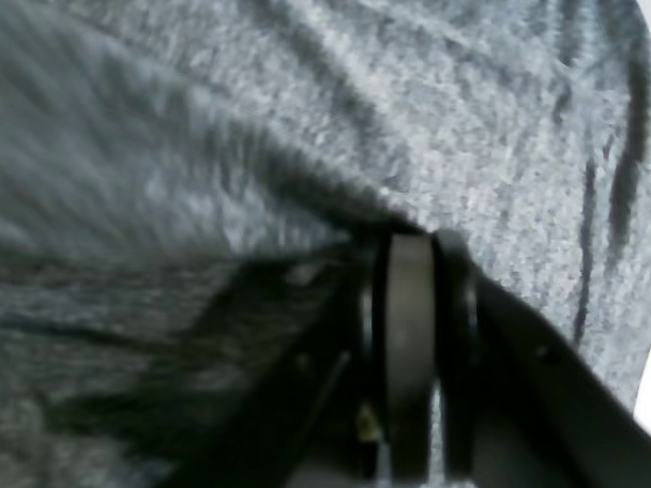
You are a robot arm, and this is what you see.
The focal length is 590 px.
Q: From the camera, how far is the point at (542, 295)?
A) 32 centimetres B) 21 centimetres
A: B
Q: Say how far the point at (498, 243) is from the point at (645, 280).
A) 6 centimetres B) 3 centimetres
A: A
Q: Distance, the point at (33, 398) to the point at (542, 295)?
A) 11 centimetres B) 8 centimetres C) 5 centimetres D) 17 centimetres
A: D
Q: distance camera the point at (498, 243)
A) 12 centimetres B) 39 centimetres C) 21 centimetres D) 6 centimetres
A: C
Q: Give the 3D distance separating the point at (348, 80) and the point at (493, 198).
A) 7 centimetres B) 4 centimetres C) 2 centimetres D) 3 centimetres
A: A
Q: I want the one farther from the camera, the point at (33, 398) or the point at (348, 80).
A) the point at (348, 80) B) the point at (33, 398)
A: A
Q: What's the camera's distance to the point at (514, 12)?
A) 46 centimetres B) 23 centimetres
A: B
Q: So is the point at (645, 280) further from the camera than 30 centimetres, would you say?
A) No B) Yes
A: A
